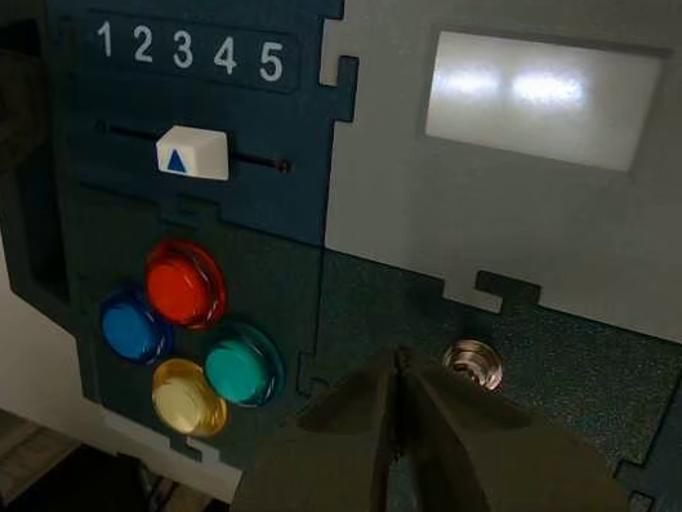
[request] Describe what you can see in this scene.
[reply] A dark and grey panel made of interlocking pieces fills most of the view. It has a white slider below the numbers 1 to 5, a cluster of red, blue, green and yellow buttons, a pale rectangular screen and a round metal socket. The gripper's dark fingers come in from the bottom.
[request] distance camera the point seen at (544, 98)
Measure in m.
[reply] 0.128 meters
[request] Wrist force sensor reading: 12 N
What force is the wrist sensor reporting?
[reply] 12 N
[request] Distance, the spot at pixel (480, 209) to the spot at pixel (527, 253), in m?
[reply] 0.017 meters
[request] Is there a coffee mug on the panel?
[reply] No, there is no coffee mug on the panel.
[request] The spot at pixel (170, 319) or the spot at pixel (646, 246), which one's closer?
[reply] the spot at pixel (646, 246)
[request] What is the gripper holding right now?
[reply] The gripper doesn't appear to be holding anything.
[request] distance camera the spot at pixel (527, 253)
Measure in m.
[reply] 0.140 meters
